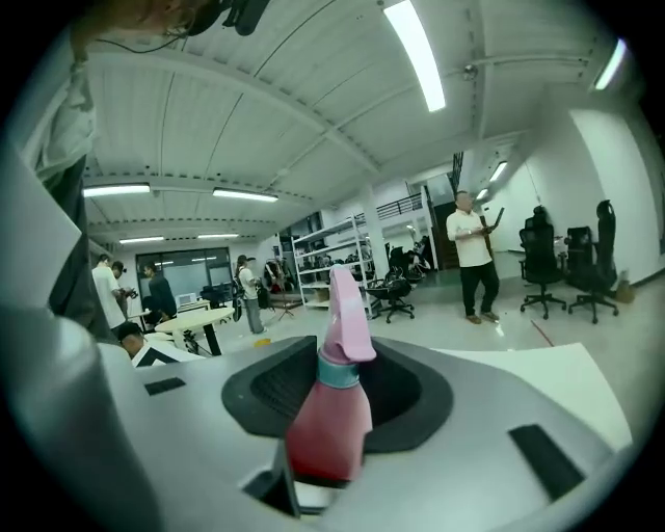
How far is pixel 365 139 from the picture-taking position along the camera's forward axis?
2073mm

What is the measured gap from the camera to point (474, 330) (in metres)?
1.42

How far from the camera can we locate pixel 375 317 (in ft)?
8.50

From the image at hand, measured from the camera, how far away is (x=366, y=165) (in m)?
2.56

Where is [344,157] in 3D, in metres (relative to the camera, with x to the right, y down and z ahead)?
(0.144, -1.842, 2.463)

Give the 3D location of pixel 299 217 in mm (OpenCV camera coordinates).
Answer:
(-1032, -1253, 4283)

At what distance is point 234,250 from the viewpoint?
4.66 metres

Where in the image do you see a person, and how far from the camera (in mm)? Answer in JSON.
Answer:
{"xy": [474, 255], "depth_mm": 1553}

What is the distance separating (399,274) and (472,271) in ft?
3.48

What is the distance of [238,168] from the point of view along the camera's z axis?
2.09 meters

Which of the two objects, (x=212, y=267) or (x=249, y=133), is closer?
(x=249, y=133)

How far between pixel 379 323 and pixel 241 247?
4.82 meters

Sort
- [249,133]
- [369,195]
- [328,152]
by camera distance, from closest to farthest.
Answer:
[249,133], [328,152], [369,195]

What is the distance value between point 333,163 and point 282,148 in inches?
39.51

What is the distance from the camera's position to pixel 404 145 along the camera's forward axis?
2287 millimetres

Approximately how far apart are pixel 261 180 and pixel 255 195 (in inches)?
16.82

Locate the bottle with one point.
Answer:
[327, 426]

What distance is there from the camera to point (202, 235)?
3.67 m

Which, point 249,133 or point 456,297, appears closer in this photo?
point 249,133
